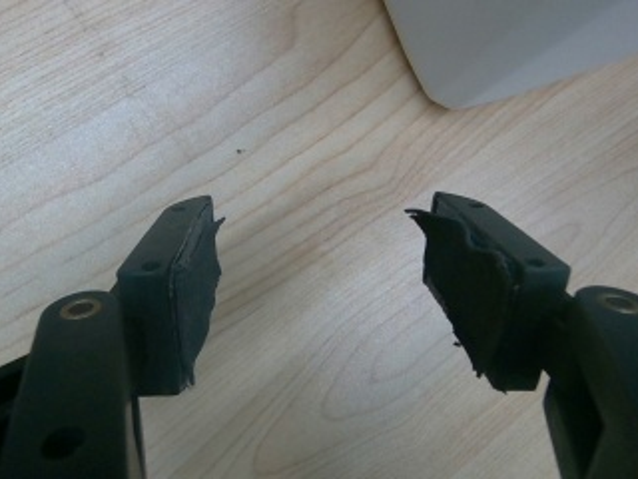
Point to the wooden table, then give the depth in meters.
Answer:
(20, 120), 0.142 meters

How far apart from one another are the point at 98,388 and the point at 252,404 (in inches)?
4.05

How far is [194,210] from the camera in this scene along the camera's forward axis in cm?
9.9

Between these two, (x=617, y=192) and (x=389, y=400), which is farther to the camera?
(x=617, y=192)

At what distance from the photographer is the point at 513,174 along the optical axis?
0.181 metres

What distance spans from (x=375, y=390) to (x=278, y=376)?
3.7 centimetres

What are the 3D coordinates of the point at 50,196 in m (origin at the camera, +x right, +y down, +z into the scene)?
(-0.092, -0.015, 0.142)

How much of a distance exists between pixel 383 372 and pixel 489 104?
116mm

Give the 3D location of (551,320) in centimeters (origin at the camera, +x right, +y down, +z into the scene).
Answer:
(4.1, 1.4, 7.9)

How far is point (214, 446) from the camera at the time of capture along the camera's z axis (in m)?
0.148

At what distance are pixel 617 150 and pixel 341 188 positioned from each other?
0.124 metres

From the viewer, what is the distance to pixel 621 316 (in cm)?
7.2

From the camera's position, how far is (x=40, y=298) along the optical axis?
0.139 meters

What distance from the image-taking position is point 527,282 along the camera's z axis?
0.077m

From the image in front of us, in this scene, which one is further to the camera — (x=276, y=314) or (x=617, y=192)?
(x=617, y=192)

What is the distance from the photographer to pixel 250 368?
15.2cm

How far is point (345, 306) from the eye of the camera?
0.531 ft
